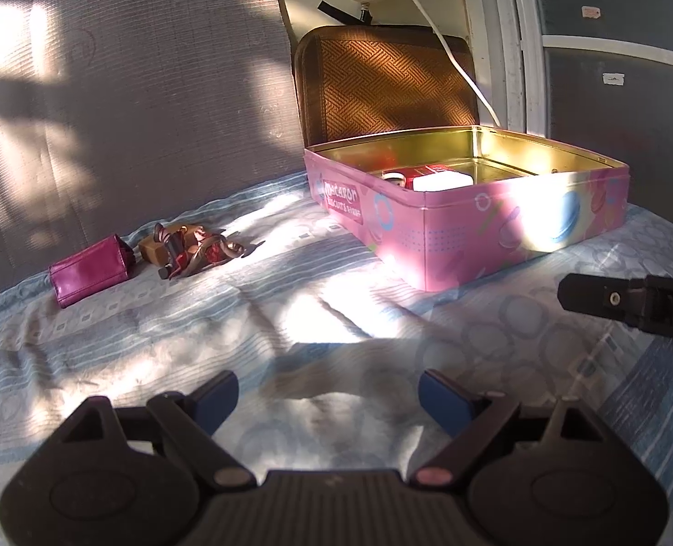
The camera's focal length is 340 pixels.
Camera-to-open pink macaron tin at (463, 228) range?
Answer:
20.8cm
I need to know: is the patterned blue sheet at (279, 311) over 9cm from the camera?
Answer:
Yes
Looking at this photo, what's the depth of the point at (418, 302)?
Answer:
21.4cm
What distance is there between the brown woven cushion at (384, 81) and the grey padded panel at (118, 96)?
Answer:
38.1cm
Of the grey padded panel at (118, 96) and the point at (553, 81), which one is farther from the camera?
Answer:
The point at (553, 81)
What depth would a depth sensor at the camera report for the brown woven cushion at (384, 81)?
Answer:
46.5cm
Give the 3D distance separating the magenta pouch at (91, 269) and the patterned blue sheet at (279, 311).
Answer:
24.6cm
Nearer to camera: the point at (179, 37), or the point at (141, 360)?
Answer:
The point at (141, 360)
